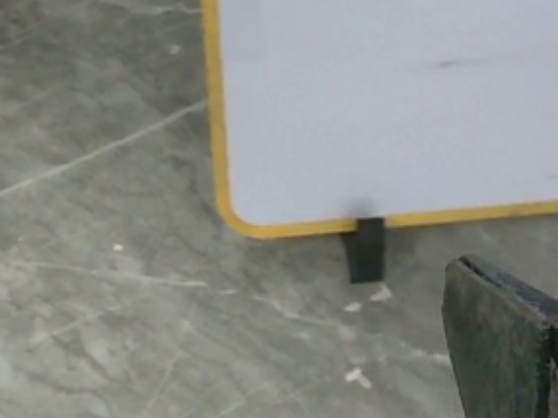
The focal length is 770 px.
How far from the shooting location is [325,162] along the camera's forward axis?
1.125 feet

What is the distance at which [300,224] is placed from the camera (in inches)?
13.87

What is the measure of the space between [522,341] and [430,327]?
0.27 meters

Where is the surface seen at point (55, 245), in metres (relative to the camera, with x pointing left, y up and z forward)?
(0.109, -0.018, 0.370)

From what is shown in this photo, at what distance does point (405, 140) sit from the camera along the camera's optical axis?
1.130ft

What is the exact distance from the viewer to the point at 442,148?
13.70 inches

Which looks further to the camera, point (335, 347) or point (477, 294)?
point (335, 347)

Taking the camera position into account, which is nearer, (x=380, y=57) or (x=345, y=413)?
(x=380, y=57)

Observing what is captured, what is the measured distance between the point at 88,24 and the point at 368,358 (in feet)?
0.73

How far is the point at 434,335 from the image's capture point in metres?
0.38

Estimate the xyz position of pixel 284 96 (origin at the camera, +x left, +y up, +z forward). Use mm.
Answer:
(-2, 49, 329)

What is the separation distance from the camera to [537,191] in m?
0.36

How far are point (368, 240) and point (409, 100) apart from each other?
6.5 cm

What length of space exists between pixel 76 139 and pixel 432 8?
18.4 cm

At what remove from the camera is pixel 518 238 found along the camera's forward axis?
1.274 feet

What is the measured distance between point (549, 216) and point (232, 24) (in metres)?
0.19

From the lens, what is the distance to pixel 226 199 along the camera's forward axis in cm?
34.3

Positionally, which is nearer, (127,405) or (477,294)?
(477,294)

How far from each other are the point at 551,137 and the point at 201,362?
19.3 centimetres

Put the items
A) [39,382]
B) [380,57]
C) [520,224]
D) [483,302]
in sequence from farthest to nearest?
[520,224] > [39,382] > [380,57] > [483,302]

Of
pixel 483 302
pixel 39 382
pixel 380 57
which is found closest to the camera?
pixel 483 302

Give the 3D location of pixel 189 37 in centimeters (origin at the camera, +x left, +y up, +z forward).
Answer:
(4.7, 9.1, 39.9)

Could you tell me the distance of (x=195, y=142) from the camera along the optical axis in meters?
0.39
